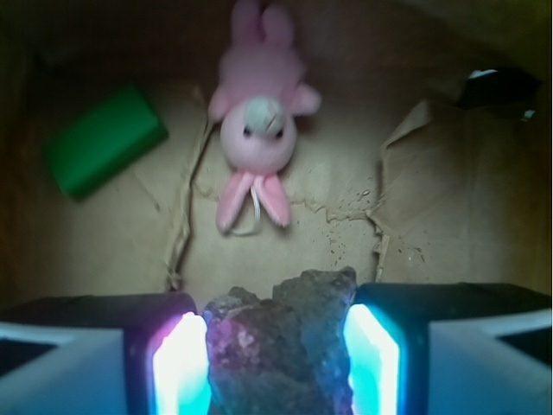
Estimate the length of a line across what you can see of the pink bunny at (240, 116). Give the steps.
True size ≈ 4.6 cm
Endpoints: (208, 108), (295, 130)
Size in the image = √((295 − 208)² + (130 − 108)²) = 90 px
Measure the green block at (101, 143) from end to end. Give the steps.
True size ≈ 6.4 cm
Endpoints: (54, 177), (150, 108)
Size in the image = √((150 − 54)² + (177 − 108)²) = 118 px
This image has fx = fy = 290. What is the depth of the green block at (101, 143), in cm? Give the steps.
Depth = focal length × true size ÷ size in the image = 290 × 6.4 ÷ 118 = 15.7 cm
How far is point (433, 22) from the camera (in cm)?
11.2
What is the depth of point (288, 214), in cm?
14.0
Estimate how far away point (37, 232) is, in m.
0.155
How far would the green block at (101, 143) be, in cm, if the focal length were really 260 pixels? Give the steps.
Depth = focal length × true size ÷ size in the image = 260 × 6.4 ÷ 118 = 14.1 cm
